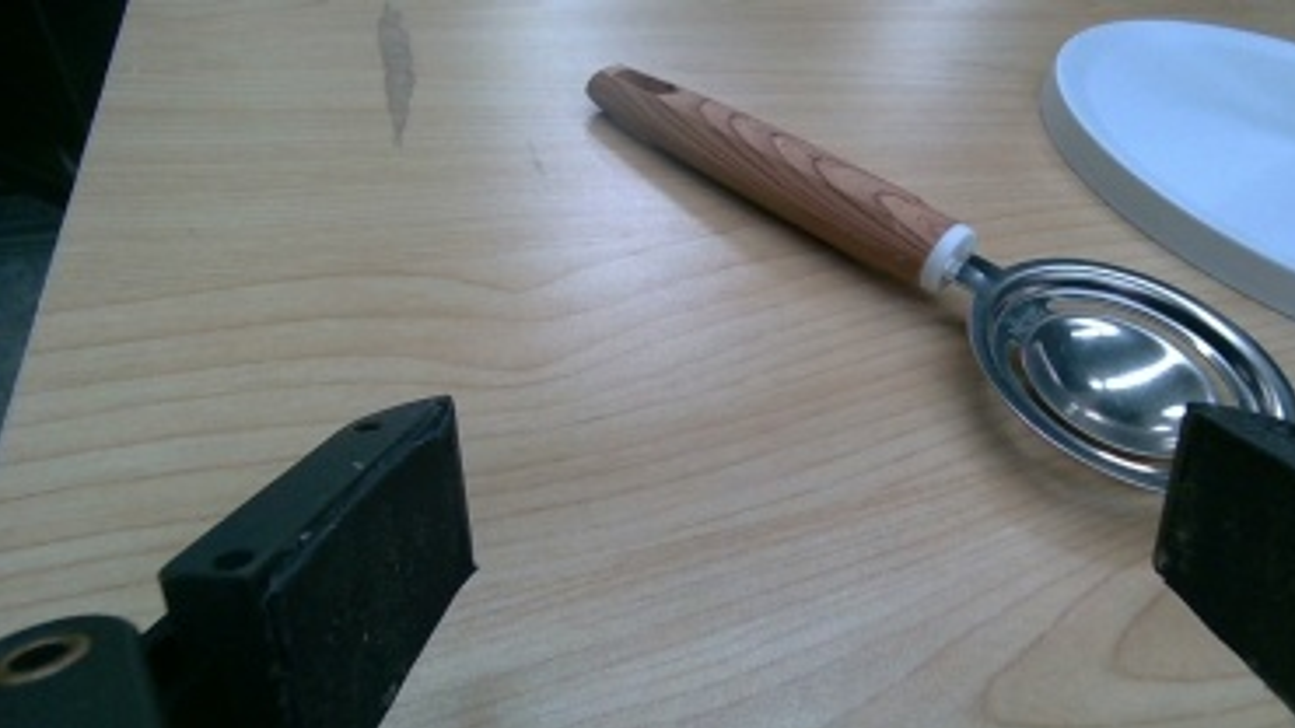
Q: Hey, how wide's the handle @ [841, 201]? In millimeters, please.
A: 19
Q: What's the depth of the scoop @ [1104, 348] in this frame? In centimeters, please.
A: 17.1
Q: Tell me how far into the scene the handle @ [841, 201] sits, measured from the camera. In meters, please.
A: 0.185
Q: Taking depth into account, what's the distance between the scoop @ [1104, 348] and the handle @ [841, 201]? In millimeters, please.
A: 70
